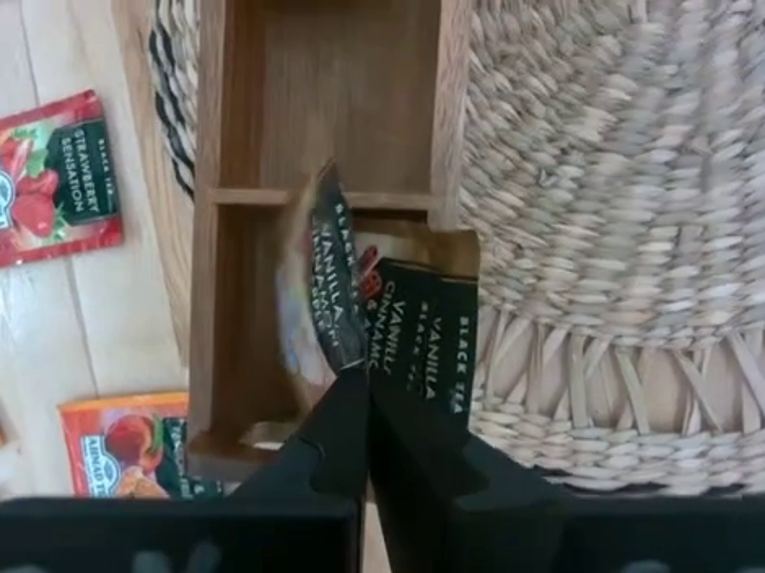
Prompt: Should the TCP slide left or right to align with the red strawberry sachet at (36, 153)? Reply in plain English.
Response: Left for the red strawberry sachet at (36, 153).

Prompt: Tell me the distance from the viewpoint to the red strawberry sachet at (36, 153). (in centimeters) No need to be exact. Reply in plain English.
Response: 23 cm, roughly.

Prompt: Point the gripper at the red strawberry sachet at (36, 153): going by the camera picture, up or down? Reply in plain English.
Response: That's a move up.

